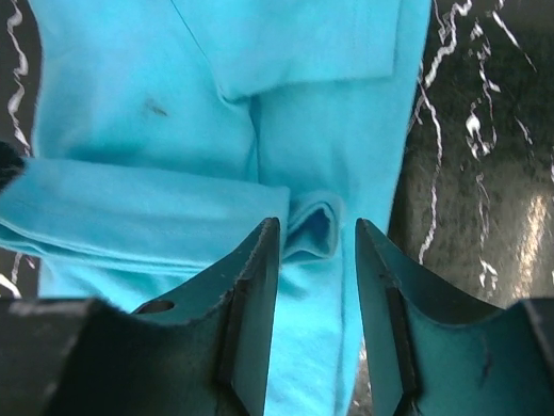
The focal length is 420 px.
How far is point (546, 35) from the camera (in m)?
0.186
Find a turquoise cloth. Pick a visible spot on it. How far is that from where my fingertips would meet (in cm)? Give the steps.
Where the fingertips would meet: at (315, 229), depth: about 14.9 cm
Turquoise cloth: at (232, 58), depth: about 18.2 cm
Forward = object depth - fingertip depth = 18.2 - 14.9 = 3.3 cm
Right of the fingertips: about -3.7 cm
Down from the fingertips: about -7.1 cm
Distance = sqrt(forward^2 + right^2 + down^2) = sqrt(3.3^2 + (-3.7)^2 + (-7.1)^2) = 8.7 cm
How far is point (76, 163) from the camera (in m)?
0.175
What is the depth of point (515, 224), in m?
0.198
